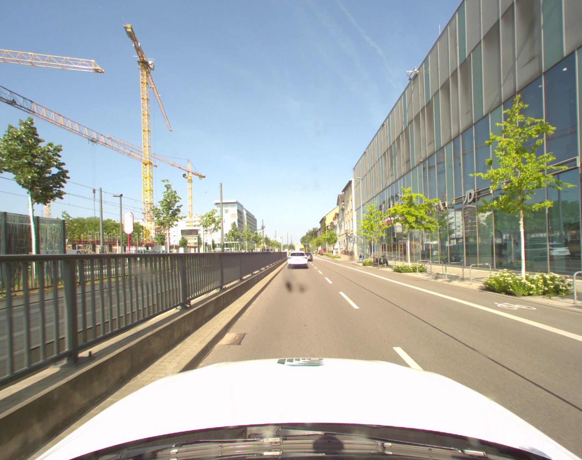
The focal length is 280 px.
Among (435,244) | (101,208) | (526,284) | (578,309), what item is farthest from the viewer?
(101,208)

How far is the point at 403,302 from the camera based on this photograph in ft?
25.8

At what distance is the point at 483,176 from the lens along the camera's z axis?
9776mm

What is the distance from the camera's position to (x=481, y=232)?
1751cm

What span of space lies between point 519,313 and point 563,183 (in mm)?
4889

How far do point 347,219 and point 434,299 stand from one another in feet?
183

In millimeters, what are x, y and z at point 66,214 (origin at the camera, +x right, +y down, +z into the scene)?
(-23670, -1500, 30447)

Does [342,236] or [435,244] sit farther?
[342,236]

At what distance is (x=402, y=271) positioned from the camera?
18784 millimetres

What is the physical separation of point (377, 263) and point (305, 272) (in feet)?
29.5

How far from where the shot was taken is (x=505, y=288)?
928 cm

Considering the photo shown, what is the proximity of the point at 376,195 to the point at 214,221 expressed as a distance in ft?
77.1

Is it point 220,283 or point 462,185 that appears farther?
point 462,185

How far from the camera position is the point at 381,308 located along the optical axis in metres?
7.12

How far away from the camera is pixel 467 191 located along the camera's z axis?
1837 centimetres

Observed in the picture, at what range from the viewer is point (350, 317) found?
6175mm

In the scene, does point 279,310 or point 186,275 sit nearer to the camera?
point 186,275

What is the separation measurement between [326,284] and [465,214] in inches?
494

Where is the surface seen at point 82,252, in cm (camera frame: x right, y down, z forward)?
(-198, 22, 271)

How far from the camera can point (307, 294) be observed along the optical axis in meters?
9.57

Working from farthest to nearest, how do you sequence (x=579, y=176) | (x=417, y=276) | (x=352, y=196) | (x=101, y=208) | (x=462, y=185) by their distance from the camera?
(x=352, y=196) → (x=101, y=208) → (x=462, y=185) → (x=417, y=276) → (x=579, y=176)

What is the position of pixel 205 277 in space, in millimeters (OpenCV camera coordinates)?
(-1915, 1063, 6271)

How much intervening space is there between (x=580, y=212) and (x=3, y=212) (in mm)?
21632
